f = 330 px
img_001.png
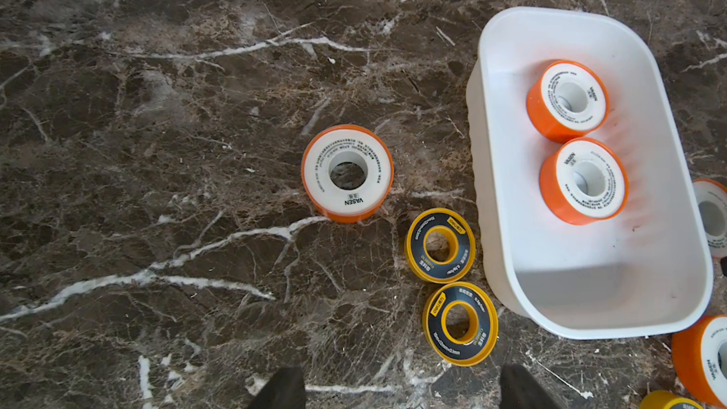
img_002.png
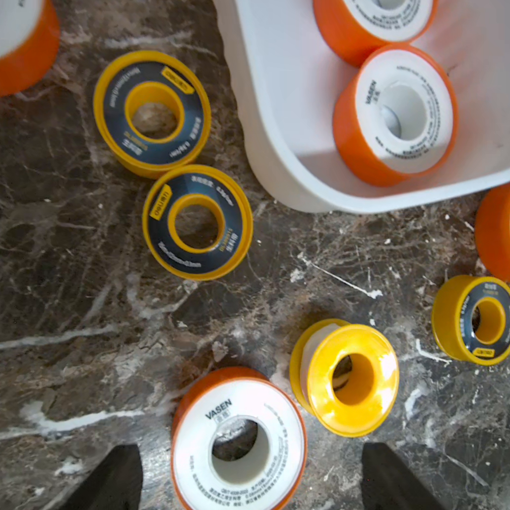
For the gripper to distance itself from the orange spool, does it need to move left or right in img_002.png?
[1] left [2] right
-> [1] left
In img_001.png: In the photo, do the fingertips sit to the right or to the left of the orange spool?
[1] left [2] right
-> [1] left
